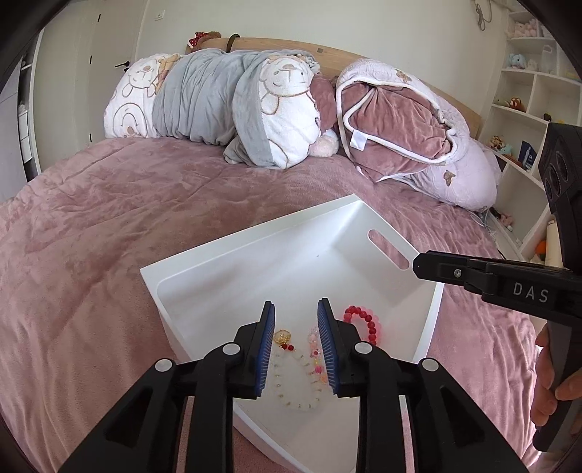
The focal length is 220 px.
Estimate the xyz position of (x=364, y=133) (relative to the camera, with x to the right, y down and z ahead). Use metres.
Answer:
(0.236, -0.389, 0.639)

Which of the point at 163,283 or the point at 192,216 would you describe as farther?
the point at 192,216

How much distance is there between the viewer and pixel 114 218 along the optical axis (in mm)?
338

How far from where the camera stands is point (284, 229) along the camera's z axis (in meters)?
0.194

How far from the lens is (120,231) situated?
31.3 centimetres

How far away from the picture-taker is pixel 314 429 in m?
0.166

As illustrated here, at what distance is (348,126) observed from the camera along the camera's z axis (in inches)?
25.50

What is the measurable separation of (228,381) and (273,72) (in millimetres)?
665

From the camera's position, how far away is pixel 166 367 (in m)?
0.066

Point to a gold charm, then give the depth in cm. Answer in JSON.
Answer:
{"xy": [282, 337], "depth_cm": 22.9}

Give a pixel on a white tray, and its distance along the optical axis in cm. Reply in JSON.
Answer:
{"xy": [254, 250], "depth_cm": 17.9}

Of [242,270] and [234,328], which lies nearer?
[242,270]

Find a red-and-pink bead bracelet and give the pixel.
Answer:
(367,321)

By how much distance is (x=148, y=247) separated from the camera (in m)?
0.293

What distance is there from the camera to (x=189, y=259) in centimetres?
13.2

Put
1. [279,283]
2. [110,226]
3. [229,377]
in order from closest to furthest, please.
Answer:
[229,377] → [279,283] → [110,226]

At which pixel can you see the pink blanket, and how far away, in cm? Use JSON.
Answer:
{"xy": [108, 218], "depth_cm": 34.1}

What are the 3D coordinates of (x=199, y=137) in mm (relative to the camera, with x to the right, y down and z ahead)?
(-336, -410, 677)

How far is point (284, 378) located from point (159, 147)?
81.8 centimetres

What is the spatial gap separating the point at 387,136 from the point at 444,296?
0.527 m

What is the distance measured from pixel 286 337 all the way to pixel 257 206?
0.850ft
